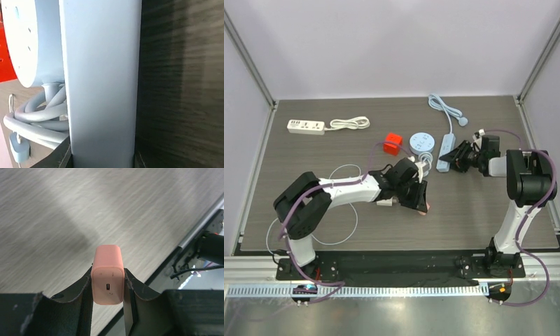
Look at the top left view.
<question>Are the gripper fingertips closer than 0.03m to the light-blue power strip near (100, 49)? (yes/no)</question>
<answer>No</answer>
